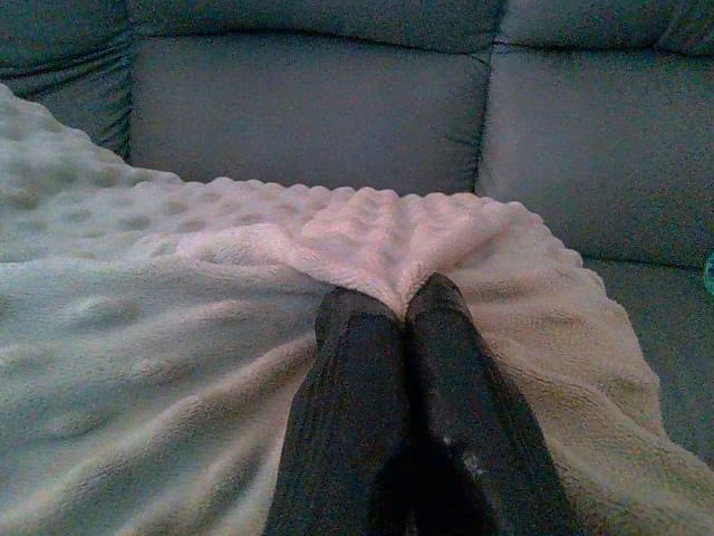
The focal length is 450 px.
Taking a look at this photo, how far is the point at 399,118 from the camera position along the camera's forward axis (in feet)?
2.00

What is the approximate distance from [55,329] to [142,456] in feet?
0.12

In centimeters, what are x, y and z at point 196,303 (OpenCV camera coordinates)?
(-3.7, 0.9, 10.4)

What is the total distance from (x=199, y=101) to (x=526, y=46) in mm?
447

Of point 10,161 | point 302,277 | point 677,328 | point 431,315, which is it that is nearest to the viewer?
point 431,315

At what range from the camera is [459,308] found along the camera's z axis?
8.2 centimetres

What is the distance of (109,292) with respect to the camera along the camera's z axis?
10.2cm

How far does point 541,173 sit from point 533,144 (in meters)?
0.04

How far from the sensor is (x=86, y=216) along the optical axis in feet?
0.51

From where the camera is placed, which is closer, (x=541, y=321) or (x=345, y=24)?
(x=541, y=321)

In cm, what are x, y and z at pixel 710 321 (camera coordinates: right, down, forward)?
(40.8, 6.8, 51.8)

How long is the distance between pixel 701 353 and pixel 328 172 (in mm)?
489

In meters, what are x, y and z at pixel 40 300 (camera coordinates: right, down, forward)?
(-0.070, 0.009, 0.099)

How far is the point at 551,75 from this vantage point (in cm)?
57.4

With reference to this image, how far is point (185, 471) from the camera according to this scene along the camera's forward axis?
8.3 centimetres

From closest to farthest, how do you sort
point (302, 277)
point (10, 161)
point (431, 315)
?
point (431, 315) → point (302, 277) → point (10, 161)

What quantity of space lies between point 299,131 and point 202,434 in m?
0.58

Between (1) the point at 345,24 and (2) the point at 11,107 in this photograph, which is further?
(1) the point at 345,24

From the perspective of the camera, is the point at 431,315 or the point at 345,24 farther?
the point at 345,24

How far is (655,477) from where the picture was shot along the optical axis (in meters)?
0.08

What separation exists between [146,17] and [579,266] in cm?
68.4

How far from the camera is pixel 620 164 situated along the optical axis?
0.57 metres

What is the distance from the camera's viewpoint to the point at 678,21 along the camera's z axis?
0.53 metres
